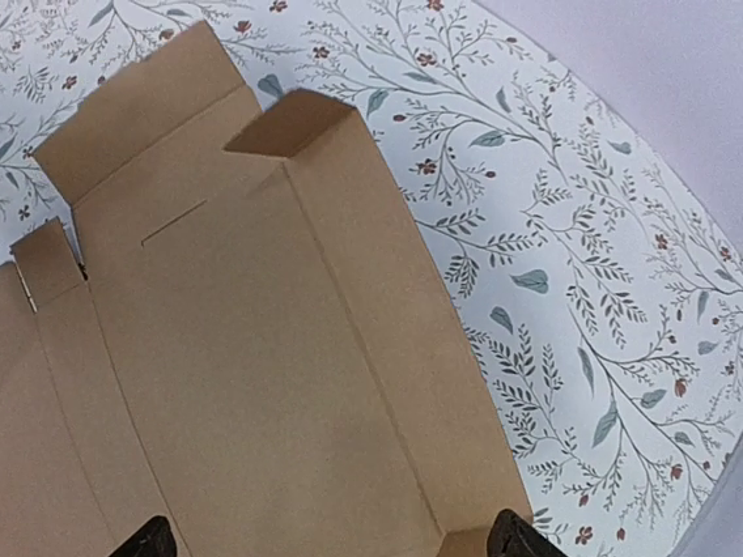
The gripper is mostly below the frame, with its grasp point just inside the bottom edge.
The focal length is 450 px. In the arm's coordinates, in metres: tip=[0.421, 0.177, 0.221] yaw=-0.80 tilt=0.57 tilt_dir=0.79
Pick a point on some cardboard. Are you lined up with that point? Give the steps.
Cardboard: at (255, 375)
Spot straight below the gripper: (334, 433)
Error right in the image ≈ -0.052 m
Error up in the image ≈ 0.038 m
Image right, in the arm's axes = (cos(yaw), sin(yaw)) = (cos(-0.80), sin(-0.80)) = (0.697, -0.717)
Image up, in the arm's axes = (-sin(yaw), cos(yaw)) = (0.717, 0.697)
Move = error right × image right + error up × image up = -0.052 × (0.697, -0.717) + 0.038 × (0.717, 0.697) = (-0.009, 0.064) m
Goal = tip + move = (0.421, 0.177) + (-0.009, 0.064) = (0.412, 0.241) m
Length of the move = √((-0.009)² + 0.064²) = 0.065 m
Lined up (within 0.02 m)? 0.065 ≥ 0.02, so no
